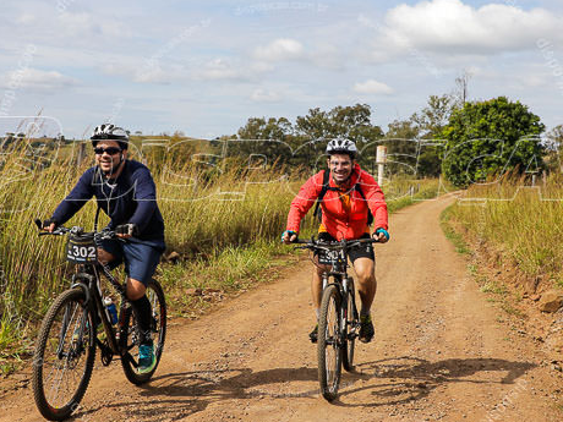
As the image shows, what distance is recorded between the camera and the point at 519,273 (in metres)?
10.4

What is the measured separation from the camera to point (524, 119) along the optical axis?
24.6 meters

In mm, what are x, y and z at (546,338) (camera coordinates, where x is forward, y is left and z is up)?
(7168, -2862, -1373)

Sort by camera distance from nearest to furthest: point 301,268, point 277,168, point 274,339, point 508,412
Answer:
point 508,412, point 274,339, point 301,268, point 277,168

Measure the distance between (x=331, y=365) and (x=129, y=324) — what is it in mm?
1688

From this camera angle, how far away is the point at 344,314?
568 centimetres

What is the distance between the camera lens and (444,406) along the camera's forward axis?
16.5 ft

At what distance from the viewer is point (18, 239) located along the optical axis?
772cm

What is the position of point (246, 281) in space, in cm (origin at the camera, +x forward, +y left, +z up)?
(1059, 55, -113)

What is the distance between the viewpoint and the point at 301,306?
893 cm

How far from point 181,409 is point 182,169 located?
9249 millimetres

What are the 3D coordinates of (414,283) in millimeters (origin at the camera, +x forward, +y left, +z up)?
(10521, -2104, -1142)

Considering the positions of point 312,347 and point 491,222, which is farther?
point 491,222

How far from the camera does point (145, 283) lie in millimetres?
5273

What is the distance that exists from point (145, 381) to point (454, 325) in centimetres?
375

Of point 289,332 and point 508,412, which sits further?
point 289,332

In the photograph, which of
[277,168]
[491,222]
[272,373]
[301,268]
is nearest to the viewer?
[272,373]

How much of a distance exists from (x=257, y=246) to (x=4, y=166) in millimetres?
6212

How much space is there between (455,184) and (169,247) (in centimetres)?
1757

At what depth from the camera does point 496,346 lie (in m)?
6.78

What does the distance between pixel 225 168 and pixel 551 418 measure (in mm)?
11741

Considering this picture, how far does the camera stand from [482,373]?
5.88m

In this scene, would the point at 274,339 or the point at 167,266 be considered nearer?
the point at 274,339
